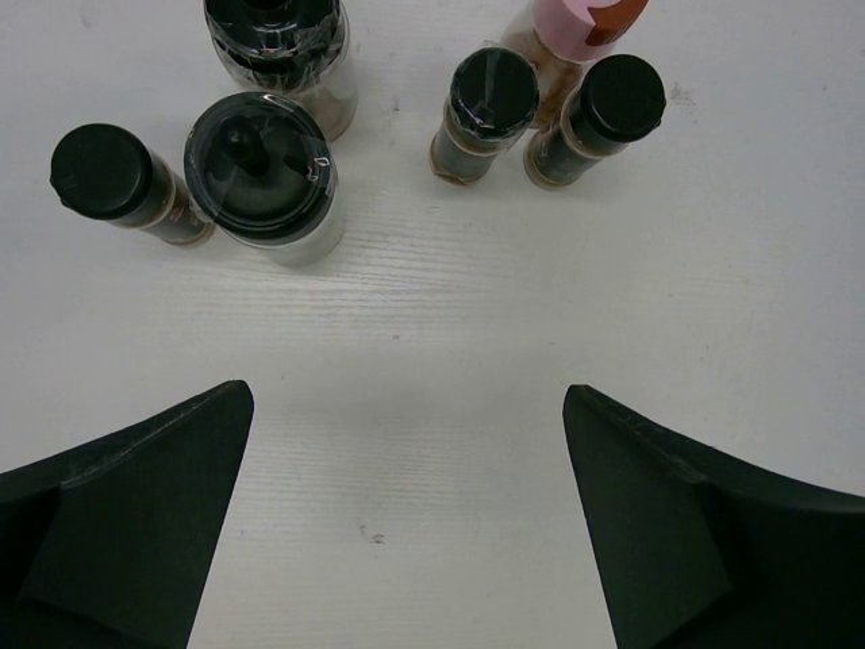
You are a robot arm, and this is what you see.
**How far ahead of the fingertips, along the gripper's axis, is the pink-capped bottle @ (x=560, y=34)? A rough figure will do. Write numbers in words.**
nineteen centimetres

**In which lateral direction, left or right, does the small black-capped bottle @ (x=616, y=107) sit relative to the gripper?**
right

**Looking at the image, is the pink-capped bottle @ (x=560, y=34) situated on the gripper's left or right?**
right

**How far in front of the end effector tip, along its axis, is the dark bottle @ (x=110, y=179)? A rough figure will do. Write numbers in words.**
eleven centimetres

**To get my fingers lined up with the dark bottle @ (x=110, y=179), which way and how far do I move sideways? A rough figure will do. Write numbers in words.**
left: thirteen centimetres

